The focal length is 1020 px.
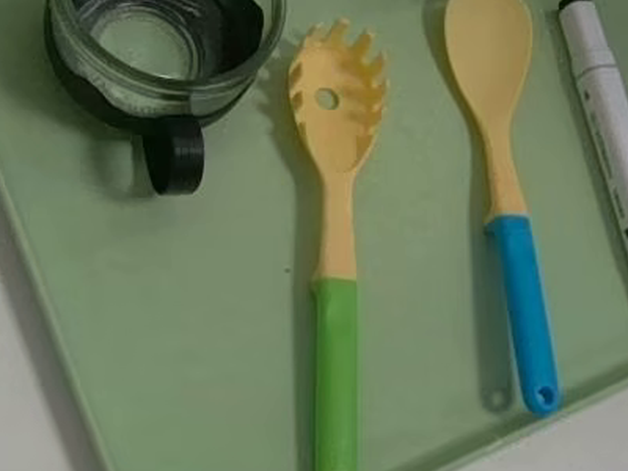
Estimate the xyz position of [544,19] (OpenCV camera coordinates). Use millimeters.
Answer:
(98, -93, 439)

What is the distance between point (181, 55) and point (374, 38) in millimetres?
82

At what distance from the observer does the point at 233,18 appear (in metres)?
0.35

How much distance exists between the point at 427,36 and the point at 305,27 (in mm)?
53

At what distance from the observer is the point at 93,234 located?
0.34m

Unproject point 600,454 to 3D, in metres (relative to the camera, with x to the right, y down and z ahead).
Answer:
(0.108, 0.083, 0.386)

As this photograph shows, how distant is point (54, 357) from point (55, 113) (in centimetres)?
8.5

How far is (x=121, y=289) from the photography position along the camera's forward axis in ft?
1.10

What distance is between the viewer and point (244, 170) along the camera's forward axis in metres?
0.37

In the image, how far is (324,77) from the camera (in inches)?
14.93

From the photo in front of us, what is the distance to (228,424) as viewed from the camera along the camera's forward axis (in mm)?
336

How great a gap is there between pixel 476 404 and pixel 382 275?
58mm

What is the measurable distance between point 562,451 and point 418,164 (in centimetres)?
12.1

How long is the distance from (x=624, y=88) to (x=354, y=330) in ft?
0.54

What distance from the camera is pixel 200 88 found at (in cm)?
31.6

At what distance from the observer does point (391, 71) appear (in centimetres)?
40.3

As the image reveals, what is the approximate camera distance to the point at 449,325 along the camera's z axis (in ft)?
1.24

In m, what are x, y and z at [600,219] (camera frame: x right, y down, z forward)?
(0.116, -0.007, 0.418)
